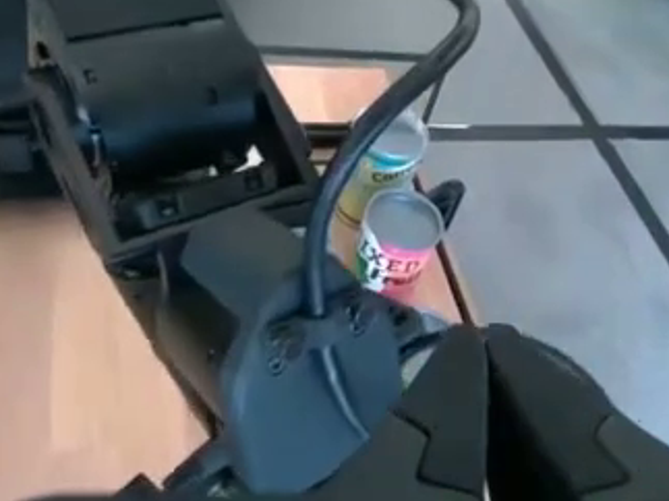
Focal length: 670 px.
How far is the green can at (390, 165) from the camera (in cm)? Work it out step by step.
Actual span ≈ 11.4 cm
Edges: (348, 222), (422, 123)
Span in pixels = √((422 - 348)² + (222 - 123)²) = 124 px
Distance from the camera = focal length · actual span / span in pixels = 670 · 11.4 / 124 = 61.6 cm
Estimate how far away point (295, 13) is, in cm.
250.1
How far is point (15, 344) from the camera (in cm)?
52.5
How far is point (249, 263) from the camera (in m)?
0.199
